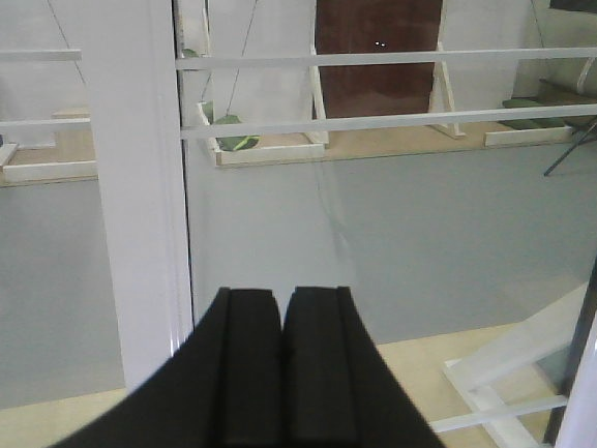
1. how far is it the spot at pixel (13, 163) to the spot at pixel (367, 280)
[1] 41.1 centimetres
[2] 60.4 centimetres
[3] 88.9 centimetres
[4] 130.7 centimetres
1
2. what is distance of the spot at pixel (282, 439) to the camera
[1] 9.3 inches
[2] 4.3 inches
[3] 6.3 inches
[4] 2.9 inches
4
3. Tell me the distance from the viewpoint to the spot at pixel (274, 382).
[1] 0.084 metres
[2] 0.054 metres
1
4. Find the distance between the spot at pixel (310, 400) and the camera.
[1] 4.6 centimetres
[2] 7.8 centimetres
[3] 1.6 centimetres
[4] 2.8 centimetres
2
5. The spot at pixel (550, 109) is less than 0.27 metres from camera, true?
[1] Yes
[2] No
2
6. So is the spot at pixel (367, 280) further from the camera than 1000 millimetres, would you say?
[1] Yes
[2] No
2
